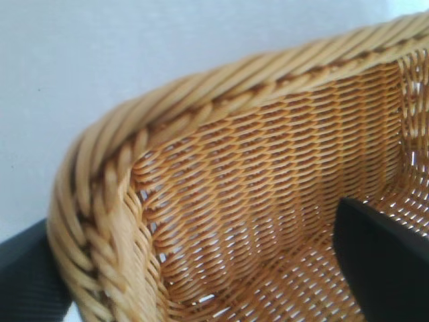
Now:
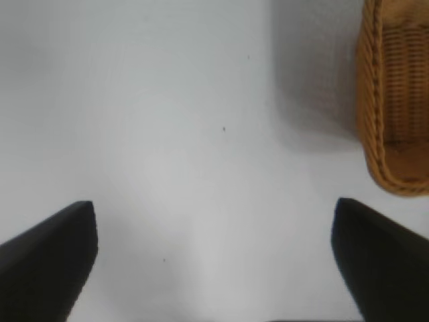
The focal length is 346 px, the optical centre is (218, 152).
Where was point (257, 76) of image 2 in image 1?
out of view
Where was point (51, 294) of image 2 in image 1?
on the gripper
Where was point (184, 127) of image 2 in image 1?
out of view
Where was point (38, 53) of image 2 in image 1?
out of view
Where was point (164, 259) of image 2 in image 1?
out of view
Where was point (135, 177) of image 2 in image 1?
out of view
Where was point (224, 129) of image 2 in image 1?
out of view
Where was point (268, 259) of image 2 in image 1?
out of view
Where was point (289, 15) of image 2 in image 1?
out of view
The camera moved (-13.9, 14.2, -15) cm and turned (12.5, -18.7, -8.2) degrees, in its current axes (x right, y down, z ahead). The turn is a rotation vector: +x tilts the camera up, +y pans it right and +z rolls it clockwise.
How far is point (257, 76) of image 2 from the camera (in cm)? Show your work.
Match in image 1: out of view, so can't triangulate
Estimated depth ≈ 35.9 cm
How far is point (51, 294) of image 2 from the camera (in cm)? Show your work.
Match in image 1: it moves with the camera, so can't triangulate
Estimated depth ≈ 9.4 cm
